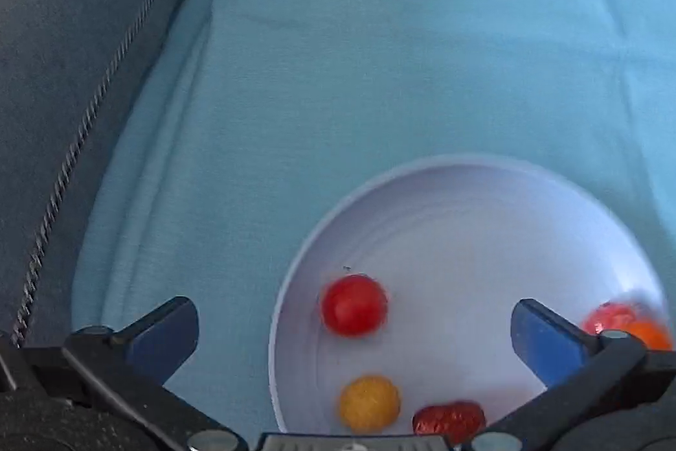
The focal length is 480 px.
Does moving the red date to the image centre require increasing its x-coordinate? Answer: no
If this picture were projected onto a screen, which side would the pale plate located at (456,207) be on for the audience in front: left or right? Answer: right
